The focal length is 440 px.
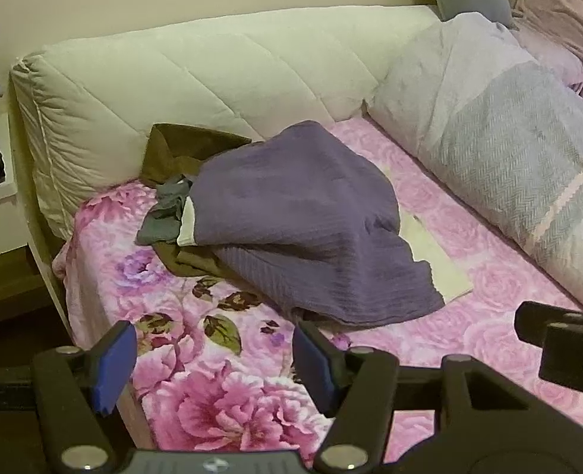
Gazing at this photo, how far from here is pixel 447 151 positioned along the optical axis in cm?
93.0

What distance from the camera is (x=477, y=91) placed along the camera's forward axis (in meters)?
0.95

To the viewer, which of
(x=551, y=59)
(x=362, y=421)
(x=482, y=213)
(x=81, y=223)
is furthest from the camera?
(x=551, y=59)

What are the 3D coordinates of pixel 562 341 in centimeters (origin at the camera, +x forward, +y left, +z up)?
(13.2, -9.8, -3.8)

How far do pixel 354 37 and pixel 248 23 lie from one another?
0.985 feet

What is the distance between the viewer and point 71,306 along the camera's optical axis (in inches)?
31.33

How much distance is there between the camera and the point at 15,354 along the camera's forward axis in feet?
3.53

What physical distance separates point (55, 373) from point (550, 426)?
98 millimetres

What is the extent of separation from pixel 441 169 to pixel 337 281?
464 millimetres

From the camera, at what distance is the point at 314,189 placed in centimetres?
74.6

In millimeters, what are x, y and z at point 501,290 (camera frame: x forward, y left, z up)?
(740, -391, -101)

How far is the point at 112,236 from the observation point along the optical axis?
74.4 cm

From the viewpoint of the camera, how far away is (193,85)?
0.87m

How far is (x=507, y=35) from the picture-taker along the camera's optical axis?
1.18 metres

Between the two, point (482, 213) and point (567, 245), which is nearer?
point (567, 245)

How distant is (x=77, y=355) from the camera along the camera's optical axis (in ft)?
0.30

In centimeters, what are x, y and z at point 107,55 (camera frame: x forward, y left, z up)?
(78.0, 36.7, 37.3)

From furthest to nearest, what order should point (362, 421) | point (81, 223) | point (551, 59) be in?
point (551, 59), point (81, 223), point (362, 421)

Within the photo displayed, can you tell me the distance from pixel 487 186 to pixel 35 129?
0.97 meters

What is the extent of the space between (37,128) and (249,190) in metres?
0.49

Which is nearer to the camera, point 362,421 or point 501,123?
point 362,421

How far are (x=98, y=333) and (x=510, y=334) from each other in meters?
0.70

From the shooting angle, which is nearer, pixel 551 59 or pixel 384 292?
pixel 384 292
